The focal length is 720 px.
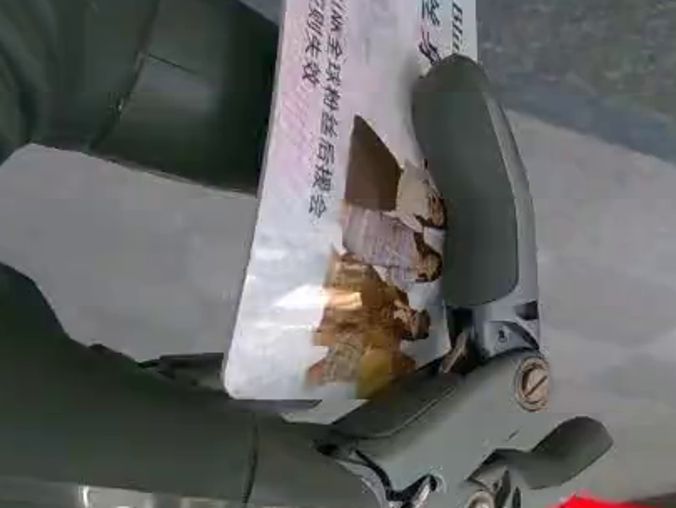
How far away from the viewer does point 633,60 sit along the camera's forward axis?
3.830 feet

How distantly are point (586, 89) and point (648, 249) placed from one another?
0.607 metres

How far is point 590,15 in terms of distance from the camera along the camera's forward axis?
1111 millimetres

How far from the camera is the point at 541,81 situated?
1.280m

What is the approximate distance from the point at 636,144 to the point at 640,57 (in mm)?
245

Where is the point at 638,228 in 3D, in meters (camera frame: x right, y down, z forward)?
(0.713, -0.063, 1.621)

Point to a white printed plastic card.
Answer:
(353, 137)

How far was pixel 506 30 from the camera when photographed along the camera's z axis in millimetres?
1197

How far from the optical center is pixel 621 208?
156.7 cm

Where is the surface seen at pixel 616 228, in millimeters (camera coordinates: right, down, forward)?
(668, -63, 1647)

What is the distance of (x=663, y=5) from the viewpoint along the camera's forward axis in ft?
3.437

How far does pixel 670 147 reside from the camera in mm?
1334

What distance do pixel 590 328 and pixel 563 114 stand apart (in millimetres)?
1056

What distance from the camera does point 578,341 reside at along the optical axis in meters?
2.307
